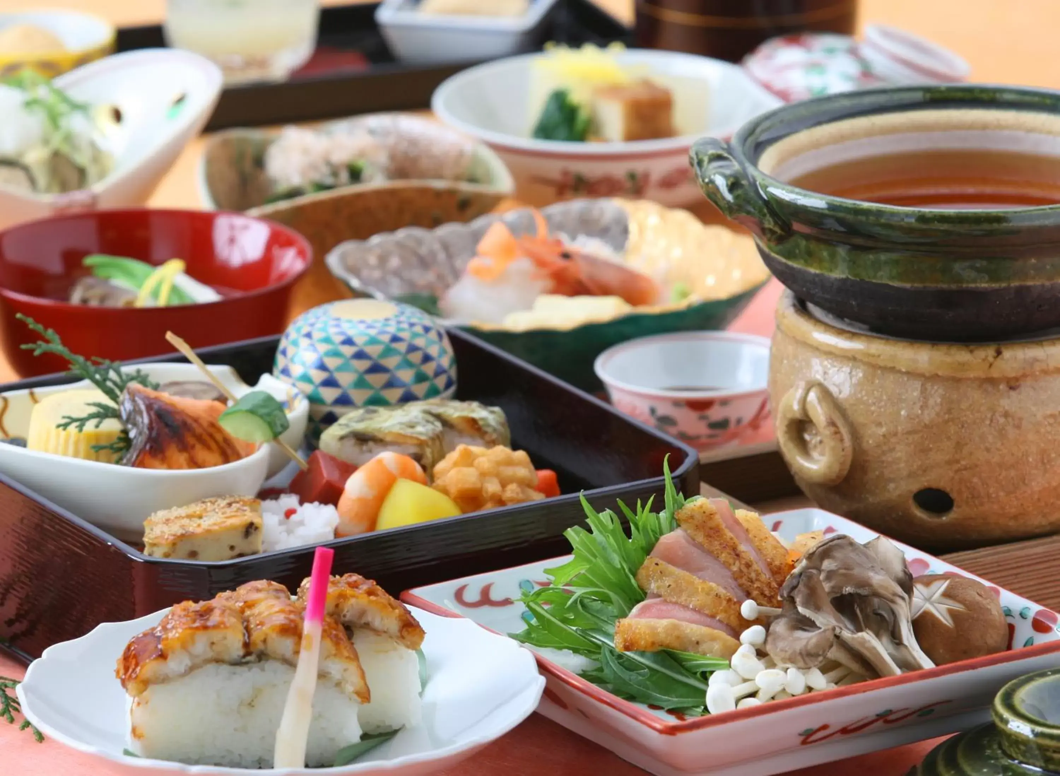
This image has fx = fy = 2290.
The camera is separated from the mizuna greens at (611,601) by 67 centimetres.
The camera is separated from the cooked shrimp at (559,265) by 90 centimetres.
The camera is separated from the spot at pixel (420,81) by 128 centimetres.
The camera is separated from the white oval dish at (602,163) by 105 centimetres.
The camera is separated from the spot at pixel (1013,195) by 77 centimetres.
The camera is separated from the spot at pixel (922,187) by 78 centimetres.
